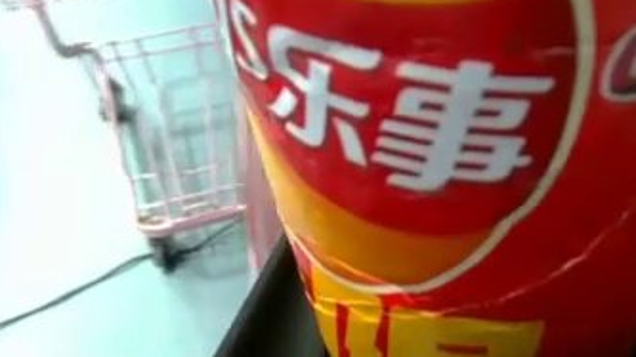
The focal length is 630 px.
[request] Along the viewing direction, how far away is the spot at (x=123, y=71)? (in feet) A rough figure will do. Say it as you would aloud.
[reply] Six feet
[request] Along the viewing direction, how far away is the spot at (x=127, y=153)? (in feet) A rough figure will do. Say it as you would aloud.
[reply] Five feet
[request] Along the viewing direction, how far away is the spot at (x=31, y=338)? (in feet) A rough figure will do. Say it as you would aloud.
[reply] Four feet
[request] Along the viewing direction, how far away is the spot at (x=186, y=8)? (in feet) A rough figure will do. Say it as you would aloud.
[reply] Six feet
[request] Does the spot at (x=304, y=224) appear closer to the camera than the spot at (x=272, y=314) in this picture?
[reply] Yes
